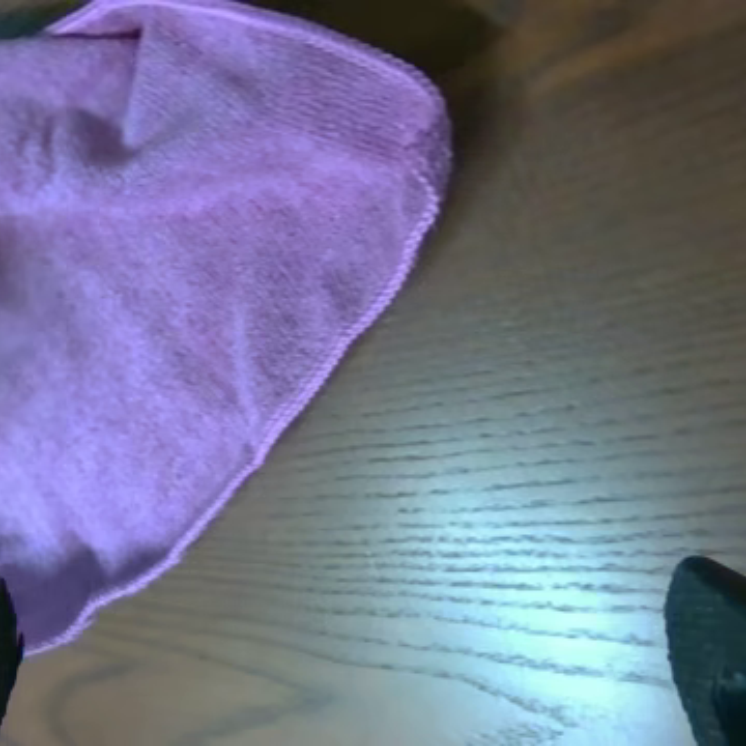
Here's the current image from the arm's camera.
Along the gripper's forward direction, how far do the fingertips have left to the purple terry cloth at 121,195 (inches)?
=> 6.3 in.
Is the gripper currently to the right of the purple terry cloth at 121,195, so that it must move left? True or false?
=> True.
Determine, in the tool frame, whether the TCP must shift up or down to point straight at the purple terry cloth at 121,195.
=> Up.
